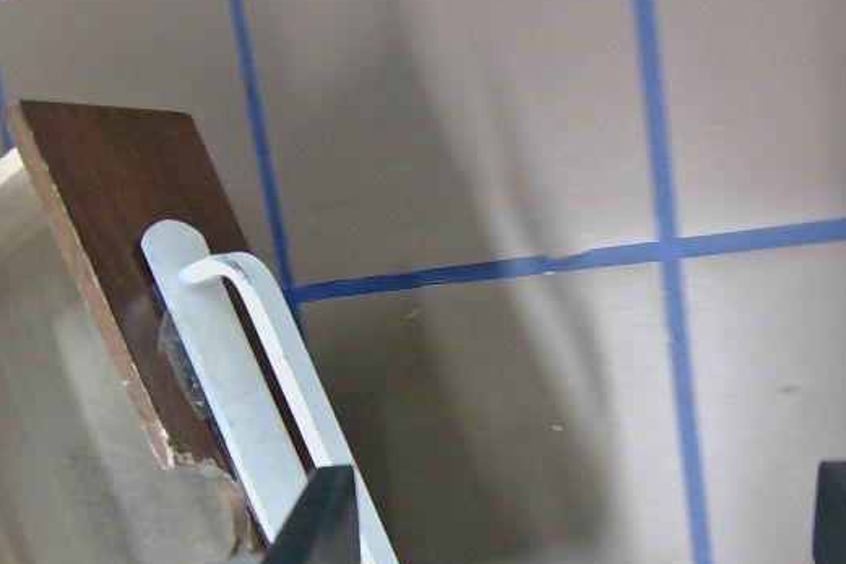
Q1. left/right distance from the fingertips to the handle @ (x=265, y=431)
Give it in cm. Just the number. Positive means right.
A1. -11.0

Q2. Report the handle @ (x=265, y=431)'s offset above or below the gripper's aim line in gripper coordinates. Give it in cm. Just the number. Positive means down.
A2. 3.4

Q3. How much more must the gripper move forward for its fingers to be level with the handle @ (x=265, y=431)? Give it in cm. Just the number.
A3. 11.0

